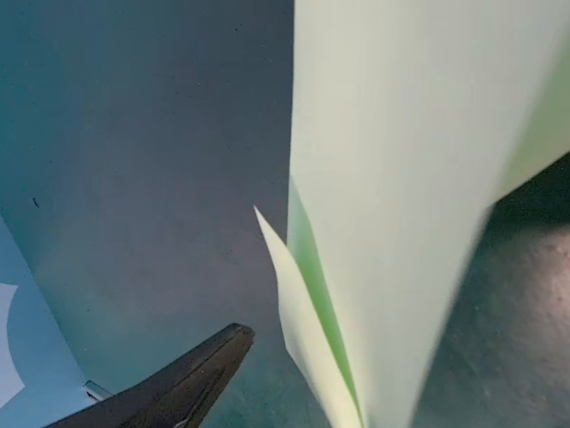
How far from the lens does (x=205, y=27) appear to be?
175 mm

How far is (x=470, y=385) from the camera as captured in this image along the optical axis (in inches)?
5.66

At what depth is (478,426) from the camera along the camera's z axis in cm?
14.8

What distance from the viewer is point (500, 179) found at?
105 mm

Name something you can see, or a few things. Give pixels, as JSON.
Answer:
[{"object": "paper plane", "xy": [411, 69]}]

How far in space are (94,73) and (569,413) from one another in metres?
0.26

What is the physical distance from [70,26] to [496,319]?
24.5 cm

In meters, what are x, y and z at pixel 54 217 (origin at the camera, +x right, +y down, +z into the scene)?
(-0.200, 0.002, 0.466)

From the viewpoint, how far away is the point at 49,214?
471 mm

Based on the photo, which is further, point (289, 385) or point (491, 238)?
point (289, 385)

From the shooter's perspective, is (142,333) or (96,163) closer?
(96,163)

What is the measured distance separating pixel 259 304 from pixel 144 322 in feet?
0.61

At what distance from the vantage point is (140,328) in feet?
1.34

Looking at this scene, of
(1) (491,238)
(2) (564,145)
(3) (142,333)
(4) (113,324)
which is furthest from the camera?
(4) (113,324)

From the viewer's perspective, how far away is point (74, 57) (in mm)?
276

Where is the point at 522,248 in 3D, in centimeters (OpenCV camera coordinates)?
(6.0, 0.8, 11.1)

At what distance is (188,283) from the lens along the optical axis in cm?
28.5

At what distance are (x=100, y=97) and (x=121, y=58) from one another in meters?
0.04
